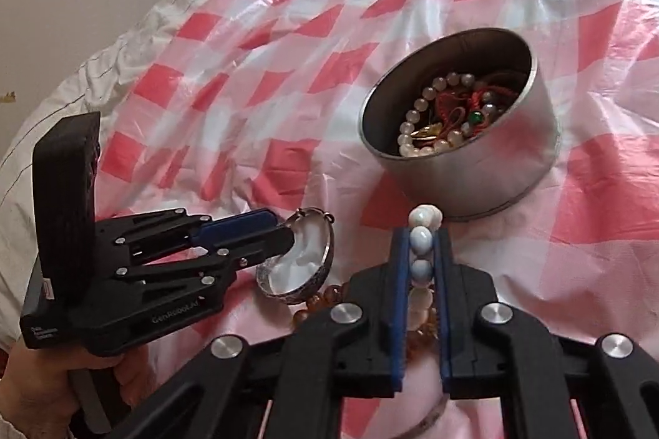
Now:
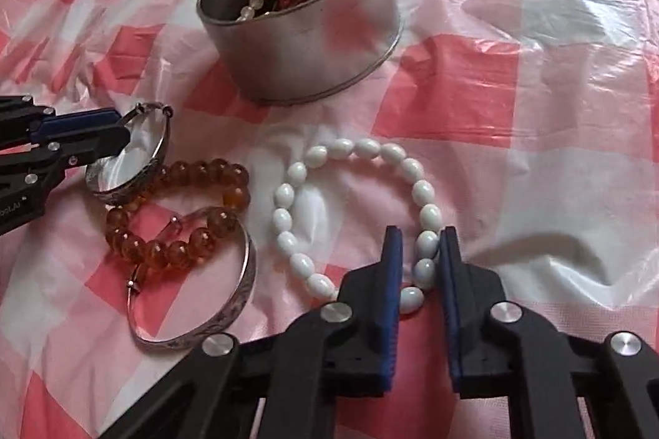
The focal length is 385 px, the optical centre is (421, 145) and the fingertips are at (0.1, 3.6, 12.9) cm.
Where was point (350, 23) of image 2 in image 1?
[519, 139]
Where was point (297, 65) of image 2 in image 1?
[474, 185]
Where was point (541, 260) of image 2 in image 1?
out of view
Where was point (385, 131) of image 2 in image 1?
[564, 238]
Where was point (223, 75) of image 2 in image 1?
[393, 190]
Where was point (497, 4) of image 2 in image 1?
[646, 93]
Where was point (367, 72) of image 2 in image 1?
[537, 180]
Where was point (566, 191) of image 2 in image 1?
out of view
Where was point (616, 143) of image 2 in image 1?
out of view
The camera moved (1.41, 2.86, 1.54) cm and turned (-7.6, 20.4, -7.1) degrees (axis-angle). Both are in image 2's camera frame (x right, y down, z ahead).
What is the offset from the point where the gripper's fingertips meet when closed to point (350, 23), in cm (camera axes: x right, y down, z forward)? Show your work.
Match in image 1: (519, 139)
Lens distortion: too large to triangulate
Depth ≈ 15.4 cm
Right of the camera ≈ -3.0 cm
Down from the camera ≈ -5.2 cm
Offset = (right, down, depth) − fingertips = (-3.0, -5.2, 15.4) − (0.1, 3.6, 12.9) = (-3.1, -8.8, 2.5) cm
Between the fingers? no
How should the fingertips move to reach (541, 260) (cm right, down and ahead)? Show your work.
Match in image 1: out of view, so can't triangulate
Depth ≈ 11.0 cm
Right of the camera ≈ 3.7 cm
Down from the camera ≈ 3.5 cm
Offset = (right, down, depth) − fingertips = (3.7, 3.5, 11.0) − (0.1, 3.6, 12.9) = (3.6, -0.1, -1.9) cm
Between the fingers? maybe
